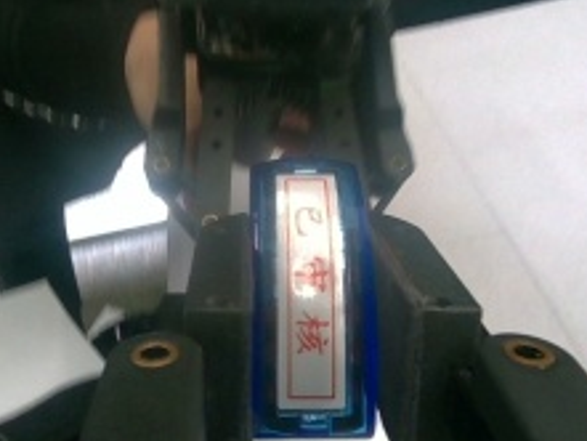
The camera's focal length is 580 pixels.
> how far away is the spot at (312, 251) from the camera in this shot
Around 9.5 centimeters
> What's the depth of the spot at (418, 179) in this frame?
Around 38.1 centimeters
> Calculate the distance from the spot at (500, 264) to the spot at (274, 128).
Around 18.9 centimeters
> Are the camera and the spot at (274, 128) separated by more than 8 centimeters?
Yep
